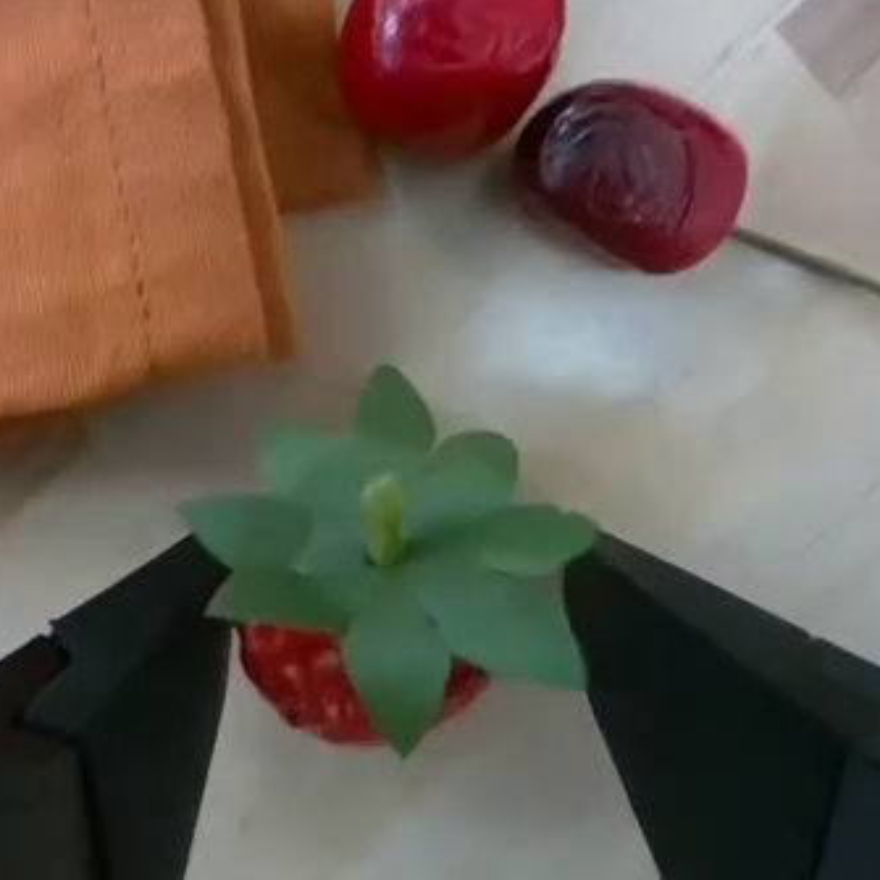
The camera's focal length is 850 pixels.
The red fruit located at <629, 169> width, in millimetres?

17 mm

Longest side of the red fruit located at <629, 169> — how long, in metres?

0.025 m

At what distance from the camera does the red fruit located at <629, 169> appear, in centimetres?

9.0 cm

